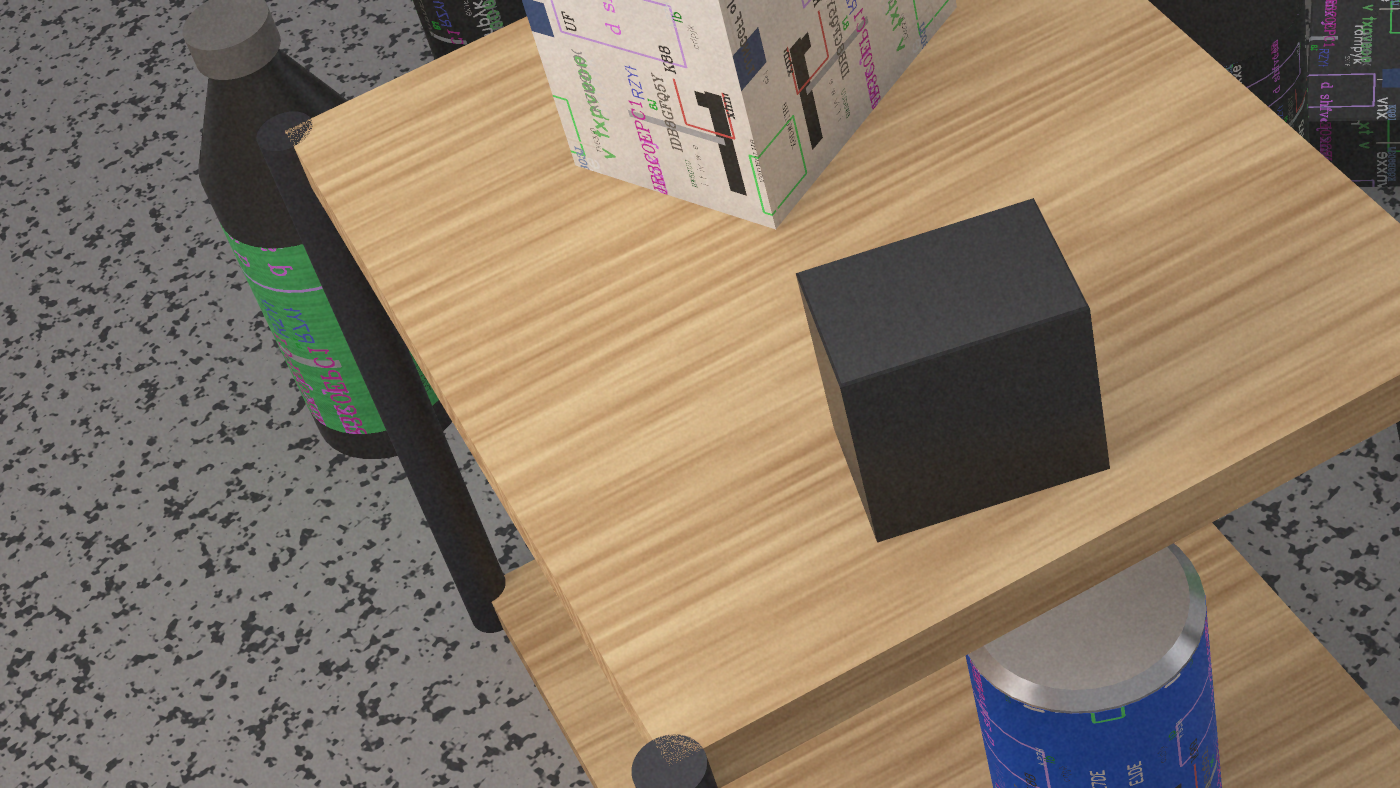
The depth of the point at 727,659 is 552 millimeters.
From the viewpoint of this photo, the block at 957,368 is 531 millimeters away.
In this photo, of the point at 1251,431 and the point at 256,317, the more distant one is the point at 256,317.
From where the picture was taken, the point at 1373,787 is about 743 millimeters away.
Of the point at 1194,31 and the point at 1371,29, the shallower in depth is the point at 1194,31.
